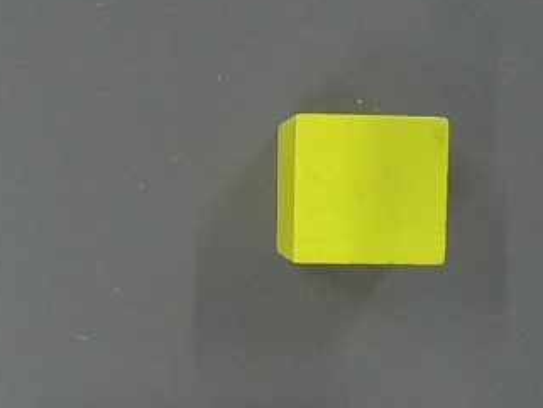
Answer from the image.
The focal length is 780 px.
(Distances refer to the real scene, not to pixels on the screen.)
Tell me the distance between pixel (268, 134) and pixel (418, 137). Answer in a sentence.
The distance of pixel (268, 134) from pixel (418, 137) is about 0.066 metres.
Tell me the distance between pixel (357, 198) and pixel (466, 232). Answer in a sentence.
The distance of pixel (357, 198) from pixel (466, 232) is about 0.074 metres.
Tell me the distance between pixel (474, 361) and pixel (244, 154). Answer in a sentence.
The distance of pixel (474, 361) from pixel (244, 154) is about 0.124 metres.
